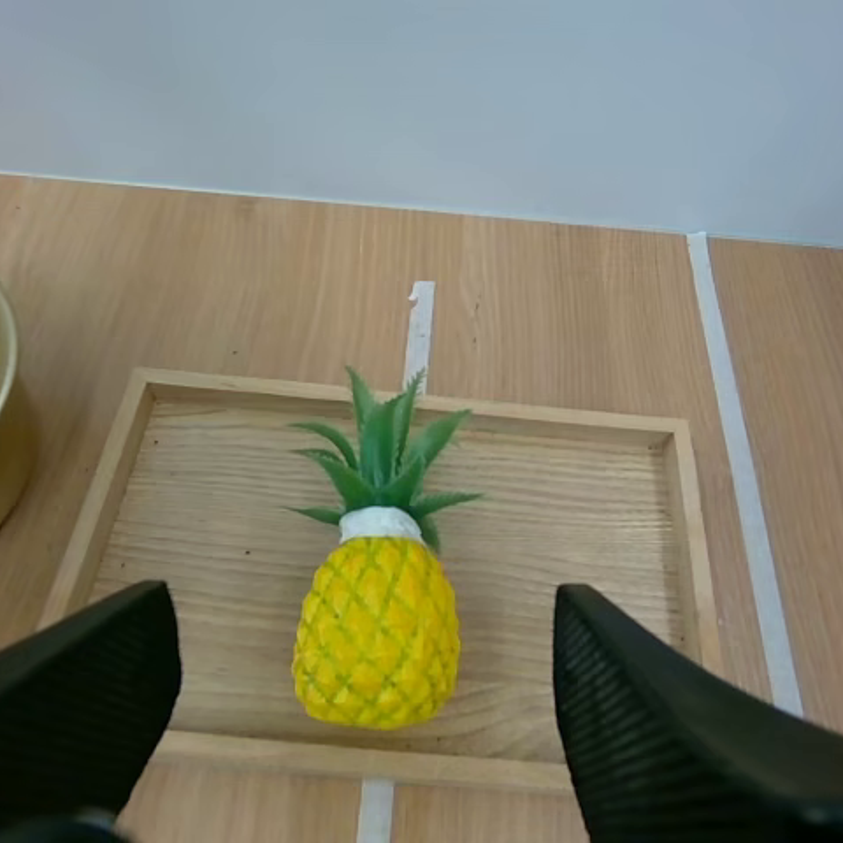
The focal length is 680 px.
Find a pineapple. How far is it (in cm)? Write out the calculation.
Position in the image: (376, 650)
Endpoints: (383, 728), (388, 401)
Span in the image = √((388 − 383)² + (728 − 401)²) = 327 px
Real span ≈ 11.2 cm
Distance from the camera = focal length × real span / span in the image = 680 × 11.2 / 327 = 23.3 cm
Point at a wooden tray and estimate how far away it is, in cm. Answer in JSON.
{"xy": [590, 492], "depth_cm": 31.2}
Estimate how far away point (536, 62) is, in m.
0.331
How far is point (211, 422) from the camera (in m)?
0.318
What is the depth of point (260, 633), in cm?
27.1
